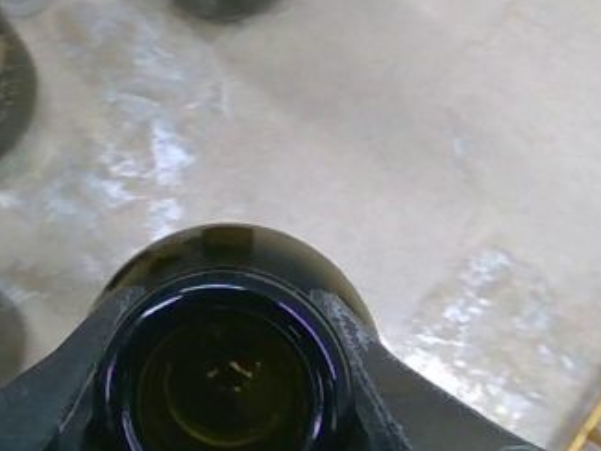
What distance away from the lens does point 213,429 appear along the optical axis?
4.14 inches

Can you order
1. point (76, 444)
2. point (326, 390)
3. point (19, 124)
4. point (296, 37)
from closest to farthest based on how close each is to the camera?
point (76, 444) → point (326, 390) → point (19, 124) → point (296, 37)

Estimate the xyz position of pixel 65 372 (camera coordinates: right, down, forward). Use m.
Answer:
(-0.030, 0.019, 0.102)

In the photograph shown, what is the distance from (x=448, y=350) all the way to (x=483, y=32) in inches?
6.16

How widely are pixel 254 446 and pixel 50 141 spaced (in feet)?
0.989

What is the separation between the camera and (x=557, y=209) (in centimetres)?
39.5

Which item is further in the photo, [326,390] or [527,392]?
[527,392]

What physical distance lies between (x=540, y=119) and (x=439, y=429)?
33.8cm

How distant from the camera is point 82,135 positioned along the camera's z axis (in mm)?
376

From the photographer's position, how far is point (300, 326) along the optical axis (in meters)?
0.107

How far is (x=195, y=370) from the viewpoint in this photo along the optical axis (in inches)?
4.21

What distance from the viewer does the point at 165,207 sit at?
37.6cm

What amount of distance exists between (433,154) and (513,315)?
0.277 ft

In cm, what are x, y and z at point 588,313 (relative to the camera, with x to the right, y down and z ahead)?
(13.5, 4.1, 39.0)

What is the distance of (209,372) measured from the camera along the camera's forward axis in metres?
0.108

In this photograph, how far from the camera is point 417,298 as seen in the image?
15.07 inches

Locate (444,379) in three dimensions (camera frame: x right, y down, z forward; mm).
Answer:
(66, 71, 379)

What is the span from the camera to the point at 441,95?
0.397 metres

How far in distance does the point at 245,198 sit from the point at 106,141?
0.235 feet

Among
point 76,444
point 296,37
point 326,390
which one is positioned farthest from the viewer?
point 296,37

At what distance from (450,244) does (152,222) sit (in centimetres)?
14.1

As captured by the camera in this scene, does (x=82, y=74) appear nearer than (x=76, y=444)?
No
